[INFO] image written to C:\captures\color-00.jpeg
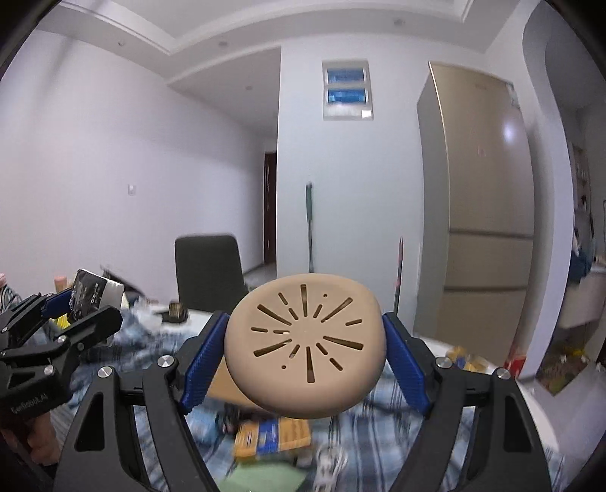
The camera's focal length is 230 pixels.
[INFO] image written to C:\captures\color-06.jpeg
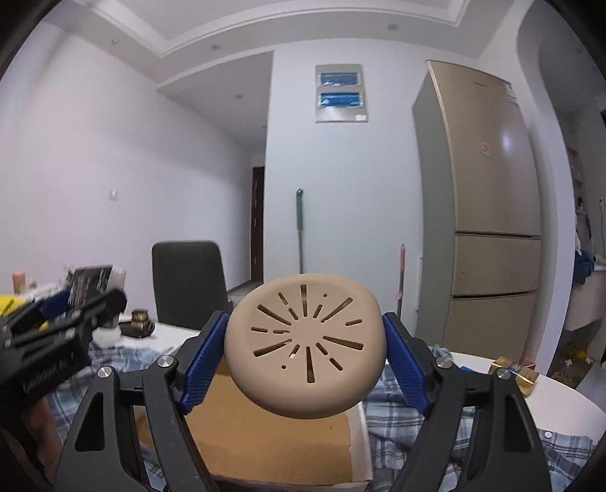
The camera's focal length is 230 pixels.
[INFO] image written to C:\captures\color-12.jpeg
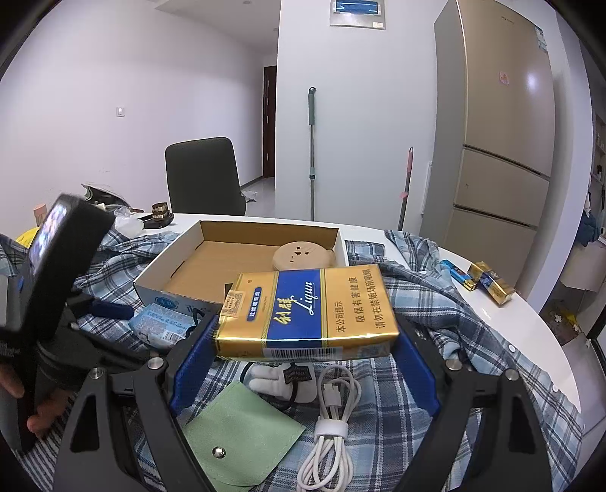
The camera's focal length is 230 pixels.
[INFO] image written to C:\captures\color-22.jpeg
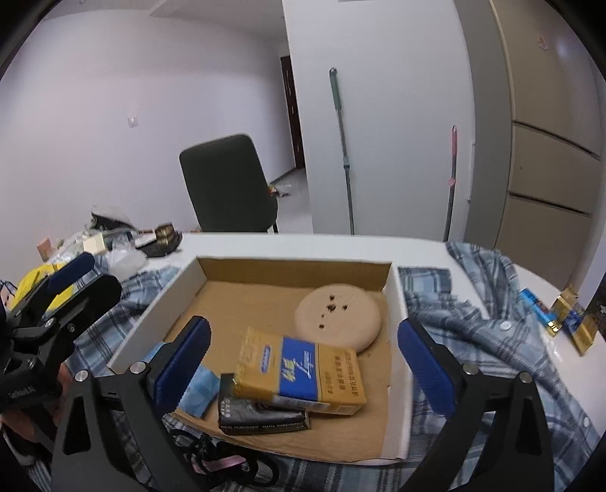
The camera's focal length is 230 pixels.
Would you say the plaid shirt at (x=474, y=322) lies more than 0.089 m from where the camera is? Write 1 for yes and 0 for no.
1
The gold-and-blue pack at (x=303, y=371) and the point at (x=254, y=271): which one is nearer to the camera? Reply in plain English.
The gold-and-blue pack at (x=303, y=371), by the look of it.
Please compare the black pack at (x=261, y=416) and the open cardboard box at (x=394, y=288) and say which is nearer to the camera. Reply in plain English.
The black pack is the nearer one.
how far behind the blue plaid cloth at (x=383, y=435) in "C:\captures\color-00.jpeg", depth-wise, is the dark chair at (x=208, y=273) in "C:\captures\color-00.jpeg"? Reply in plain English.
Depth difference is 0.936 m.
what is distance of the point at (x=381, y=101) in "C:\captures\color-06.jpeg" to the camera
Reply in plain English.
It's 1.198 m away.
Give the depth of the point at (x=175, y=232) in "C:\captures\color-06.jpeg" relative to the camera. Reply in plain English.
Maybe 2.240 m.
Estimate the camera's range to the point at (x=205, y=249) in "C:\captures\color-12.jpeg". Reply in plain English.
It's 0.363 m away.
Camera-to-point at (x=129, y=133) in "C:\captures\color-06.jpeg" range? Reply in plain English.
The camera is 1.410 m from the point at (x=129, y=133) in "C:\captures\color-06.jpeg".
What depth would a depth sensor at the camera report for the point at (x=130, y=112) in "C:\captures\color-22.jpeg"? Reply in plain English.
Roughly 1.184 m from the viewpoint.
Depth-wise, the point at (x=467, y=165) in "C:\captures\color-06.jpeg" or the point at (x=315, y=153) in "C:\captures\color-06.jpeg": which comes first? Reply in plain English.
The point at (x=467, y=165) in "C:\captures\color-06.jpeg" sits closer.
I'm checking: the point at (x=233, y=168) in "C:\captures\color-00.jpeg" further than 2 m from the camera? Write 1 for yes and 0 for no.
1
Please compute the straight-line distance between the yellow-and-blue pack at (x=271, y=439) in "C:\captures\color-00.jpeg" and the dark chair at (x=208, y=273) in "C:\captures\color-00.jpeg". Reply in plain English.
I get 1.073 m.
